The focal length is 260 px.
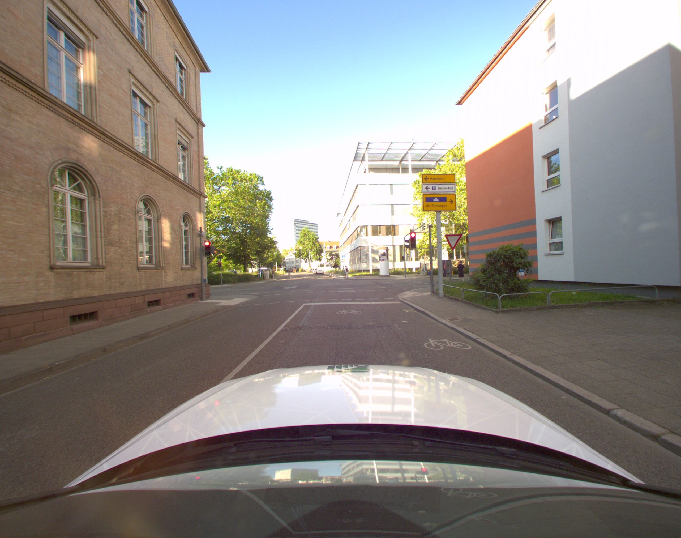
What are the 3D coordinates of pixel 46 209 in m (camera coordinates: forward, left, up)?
(6.44, 7.18, 1.43)

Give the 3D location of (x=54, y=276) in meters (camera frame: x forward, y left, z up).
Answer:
(6.56, 7.11, -0.17)

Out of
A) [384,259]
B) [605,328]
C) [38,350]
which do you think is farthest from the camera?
[384,259]

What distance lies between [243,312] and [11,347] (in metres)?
5.63

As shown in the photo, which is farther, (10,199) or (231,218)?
(231,218)

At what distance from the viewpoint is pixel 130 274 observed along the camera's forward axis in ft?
30.1

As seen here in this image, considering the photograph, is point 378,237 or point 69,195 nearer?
point 69,195

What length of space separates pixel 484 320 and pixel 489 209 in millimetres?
10545

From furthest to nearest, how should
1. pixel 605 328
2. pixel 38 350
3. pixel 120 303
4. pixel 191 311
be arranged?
1. pixel 191 311
2. pixel 120 303
3. pixel 38 350
4. pixel 605 328

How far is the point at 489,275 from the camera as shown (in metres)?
9.41

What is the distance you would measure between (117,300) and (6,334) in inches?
116

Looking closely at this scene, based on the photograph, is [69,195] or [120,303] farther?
[120,303]

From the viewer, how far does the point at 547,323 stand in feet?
19.2

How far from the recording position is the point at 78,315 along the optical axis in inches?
286

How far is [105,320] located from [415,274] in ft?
112

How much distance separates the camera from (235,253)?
47393mm

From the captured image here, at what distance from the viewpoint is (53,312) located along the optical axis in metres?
6.45

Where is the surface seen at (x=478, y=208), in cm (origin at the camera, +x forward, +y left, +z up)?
(1581, -862, 371)

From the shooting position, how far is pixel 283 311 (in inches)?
384

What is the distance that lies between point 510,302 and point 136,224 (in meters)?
13.0

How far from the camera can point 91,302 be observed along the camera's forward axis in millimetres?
7466

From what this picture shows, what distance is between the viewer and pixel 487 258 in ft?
30.1

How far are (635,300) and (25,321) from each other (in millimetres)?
15558
